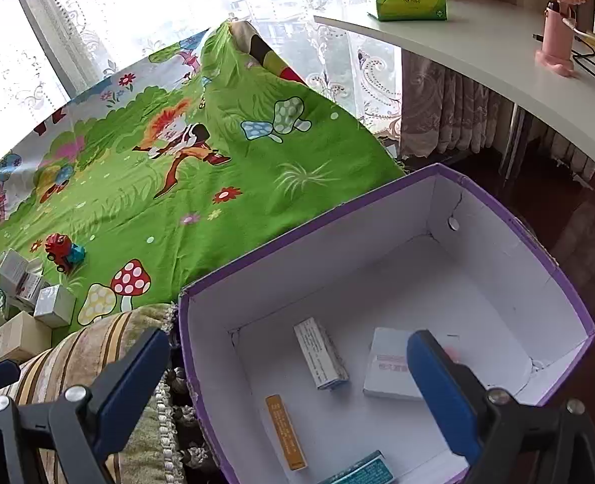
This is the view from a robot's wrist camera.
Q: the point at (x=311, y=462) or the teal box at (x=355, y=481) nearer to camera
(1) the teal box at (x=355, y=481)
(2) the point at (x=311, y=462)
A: 1
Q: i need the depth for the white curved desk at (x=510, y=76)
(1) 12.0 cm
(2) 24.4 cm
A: 2
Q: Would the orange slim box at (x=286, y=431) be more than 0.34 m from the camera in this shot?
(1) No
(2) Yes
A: 1
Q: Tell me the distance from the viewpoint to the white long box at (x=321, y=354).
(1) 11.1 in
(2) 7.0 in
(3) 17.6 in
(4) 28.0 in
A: 1
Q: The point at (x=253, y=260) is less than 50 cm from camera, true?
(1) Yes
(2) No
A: 1
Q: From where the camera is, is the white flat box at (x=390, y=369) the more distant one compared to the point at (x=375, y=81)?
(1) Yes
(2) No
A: 2
